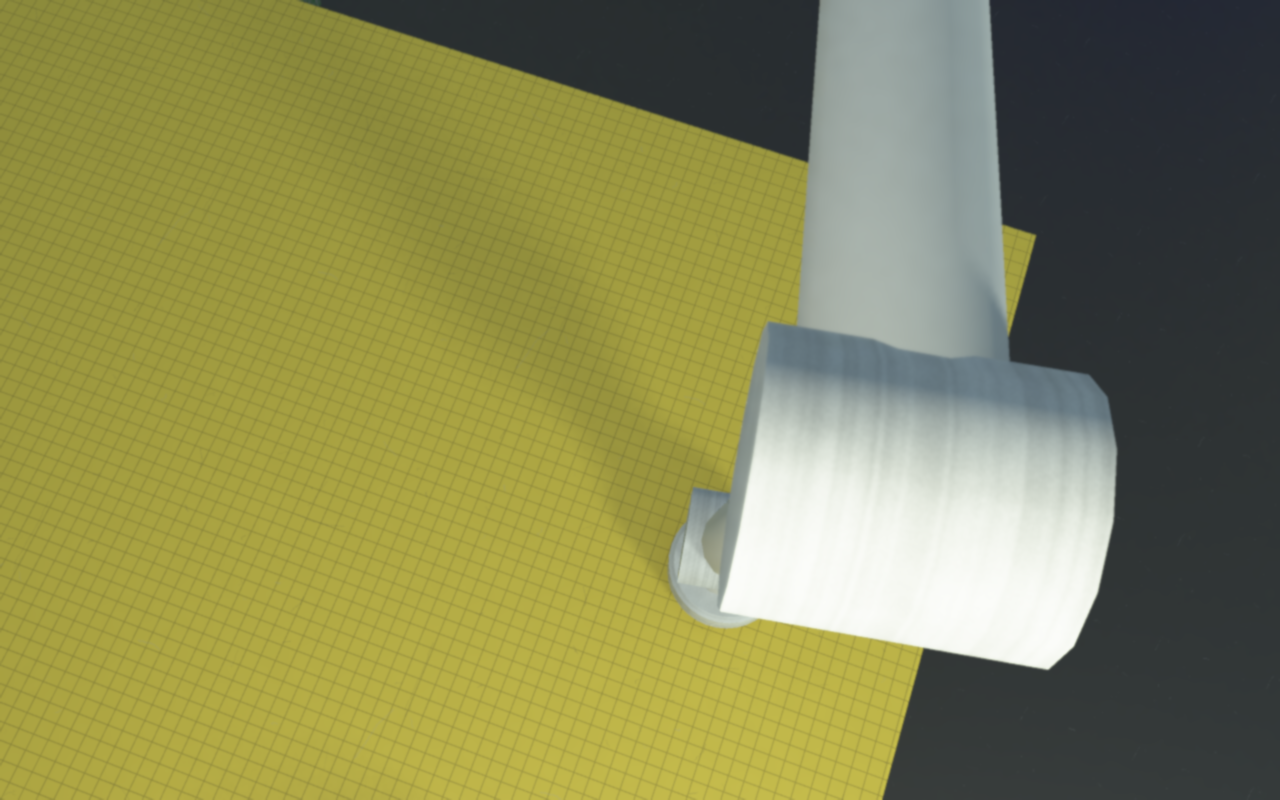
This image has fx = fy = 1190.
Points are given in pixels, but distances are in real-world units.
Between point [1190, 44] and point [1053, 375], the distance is 192 centimeters.
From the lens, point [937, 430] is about 25 centimeters away.
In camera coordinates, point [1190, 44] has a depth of 192 centimeters.
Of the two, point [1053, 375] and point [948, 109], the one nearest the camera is point [1053, 375].
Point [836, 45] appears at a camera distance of 35 centimeters.
